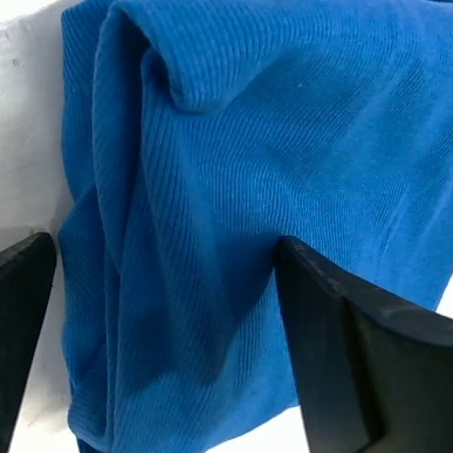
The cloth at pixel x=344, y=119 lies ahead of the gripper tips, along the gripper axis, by 0.020 m.
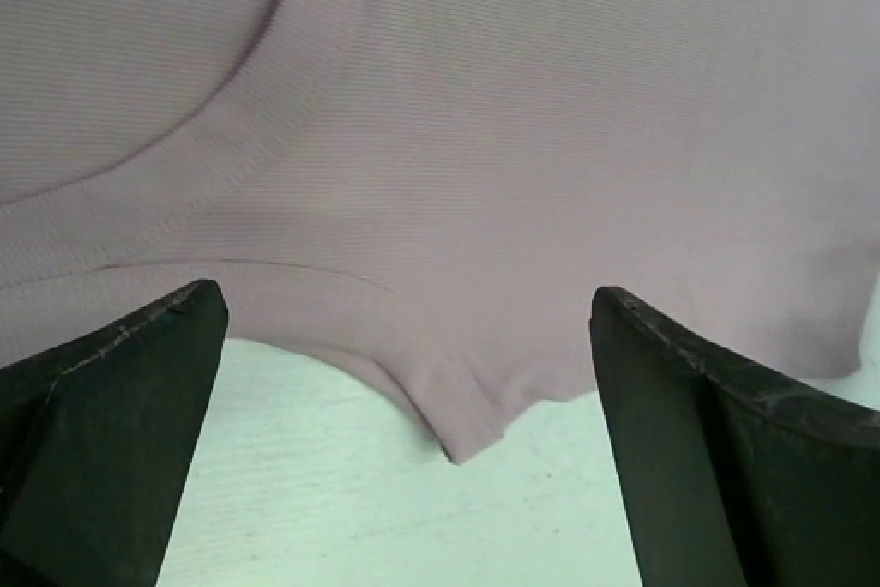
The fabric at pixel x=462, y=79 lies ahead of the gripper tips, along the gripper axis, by 0.101 m.
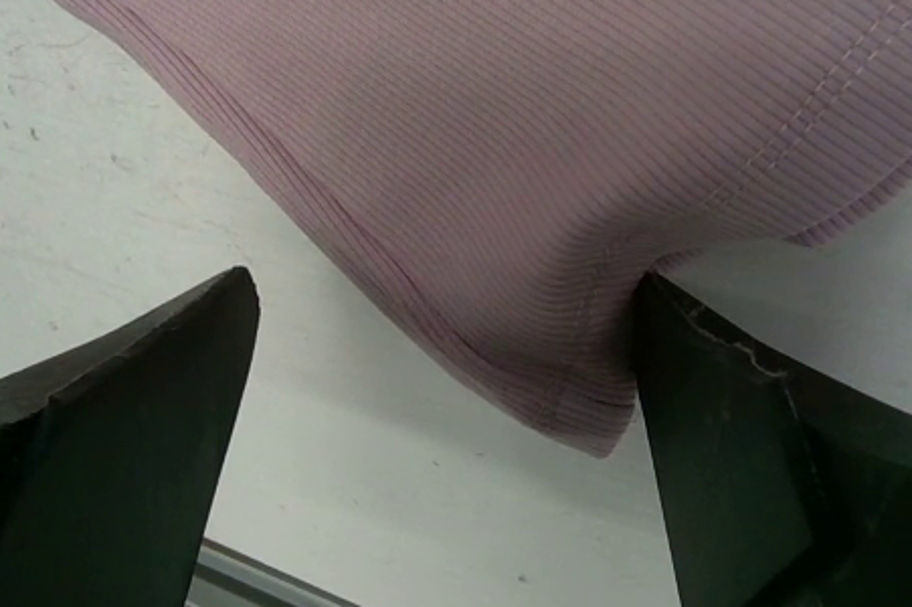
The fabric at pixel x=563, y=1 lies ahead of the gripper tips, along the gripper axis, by 0.025 m.
